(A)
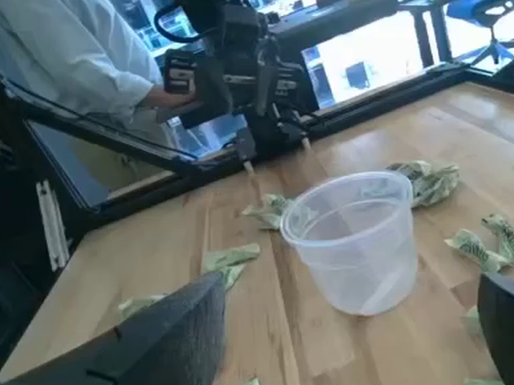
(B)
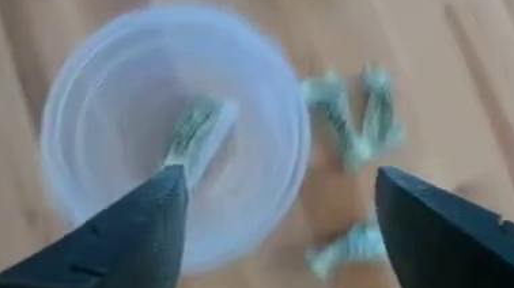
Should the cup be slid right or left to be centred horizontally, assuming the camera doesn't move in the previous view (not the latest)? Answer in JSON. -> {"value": "left"}
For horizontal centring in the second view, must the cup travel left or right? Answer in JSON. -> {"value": "right"}
